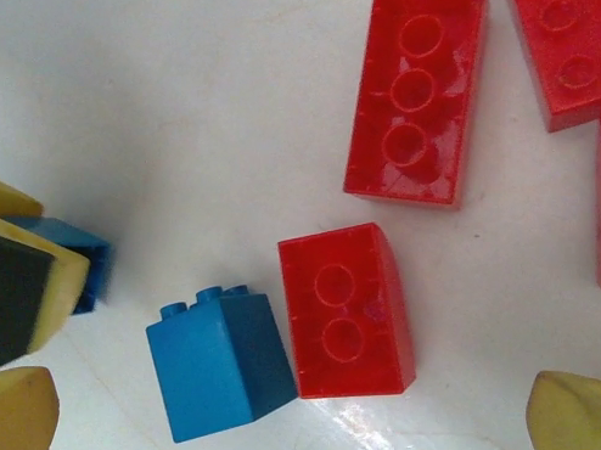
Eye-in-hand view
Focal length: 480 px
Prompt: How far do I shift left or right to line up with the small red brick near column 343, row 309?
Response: right 0.6 inches

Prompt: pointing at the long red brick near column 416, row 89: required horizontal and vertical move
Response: right 1.4 inches; up 1.7 inches

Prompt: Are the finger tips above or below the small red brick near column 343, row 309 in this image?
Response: below

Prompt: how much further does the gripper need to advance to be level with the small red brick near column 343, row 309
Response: about 1.8 inches

